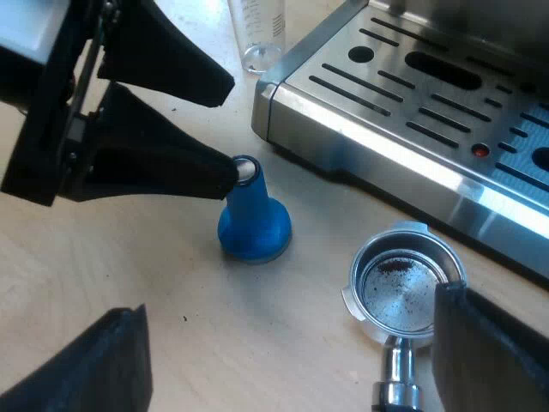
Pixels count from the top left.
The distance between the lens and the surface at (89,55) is 25.6 centimeters.
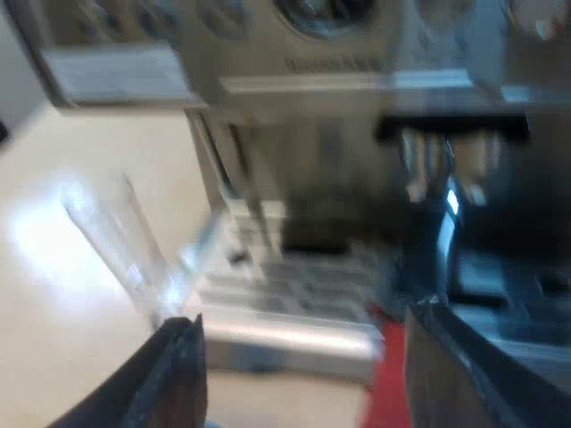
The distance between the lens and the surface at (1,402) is 42.8 centimeters.
